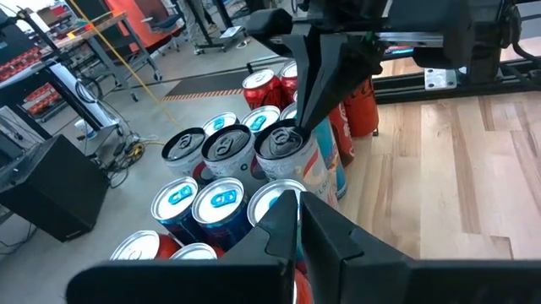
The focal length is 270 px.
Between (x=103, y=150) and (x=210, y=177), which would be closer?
(x=210, y=177)

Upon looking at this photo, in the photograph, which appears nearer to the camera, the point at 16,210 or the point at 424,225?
the point at 424,225

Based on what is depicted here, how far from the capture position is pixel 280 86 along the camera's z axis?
1.395 ft

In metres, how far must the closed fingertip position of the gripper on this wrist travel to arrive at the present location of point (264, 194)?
0.123

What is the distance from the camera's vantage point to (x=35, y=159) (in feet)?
6.293

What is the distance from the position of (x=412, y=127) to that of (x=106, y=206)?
7.779ft

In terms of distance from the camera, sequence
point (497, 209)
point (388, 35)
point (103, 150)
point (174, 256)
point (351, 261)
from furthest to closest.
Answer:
point (103, 150) → point (497, 209) → point (174, 256) → point (388, 35) → point (351, 261)

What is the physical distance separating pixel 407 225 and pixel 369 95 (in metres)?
0.184

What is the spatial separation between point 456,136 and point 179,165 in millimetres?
415

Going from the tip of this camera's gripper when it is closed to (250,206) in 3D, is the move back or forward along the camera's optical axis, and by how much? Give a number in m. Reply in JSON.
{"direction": "forward", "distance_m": 0.117}

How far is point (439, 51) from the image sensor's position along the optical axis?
0.619 ft

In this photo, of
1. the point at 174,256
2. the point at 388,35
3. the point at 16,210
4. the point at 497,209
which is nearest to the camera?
the point at 388,35

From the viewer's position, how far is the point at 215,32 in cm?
433.5

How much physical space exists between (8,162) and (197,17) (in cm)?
294.2

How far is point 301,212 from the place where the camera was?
9.2 cm

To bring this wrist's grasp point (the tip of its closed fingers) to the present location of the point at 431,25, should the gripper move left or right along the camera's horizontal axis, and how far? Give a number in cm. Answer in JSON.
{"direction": "right", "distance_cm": 8.0}

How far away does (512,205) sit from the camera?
1.067 ft

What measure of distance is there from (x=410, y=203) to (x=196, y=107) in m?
2.813

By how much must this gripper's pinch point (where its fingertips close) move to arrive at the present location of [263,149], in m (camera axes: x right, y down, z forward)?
(-0.019, -0.024, 0.137)

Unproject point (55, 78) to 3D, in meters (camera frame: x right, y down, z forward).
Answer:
(-2.156, -0.750, 2.682)

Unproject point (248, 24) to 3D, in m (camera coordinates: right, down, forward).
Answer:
(-0.024, -0.130, 0.271)

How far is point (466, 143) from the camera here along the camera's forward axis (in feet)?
1.350

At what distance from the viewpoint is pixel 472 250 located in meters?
0.305

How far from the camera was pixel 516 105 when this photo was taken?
431mm

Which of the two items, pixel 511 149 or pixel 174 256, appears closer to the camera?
pixel 174 256

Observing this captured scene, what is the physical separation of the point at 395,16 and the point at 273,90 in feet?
0.871

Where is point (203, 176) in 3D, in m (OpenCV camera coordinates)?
(-0.074, 0.023, 0.290)
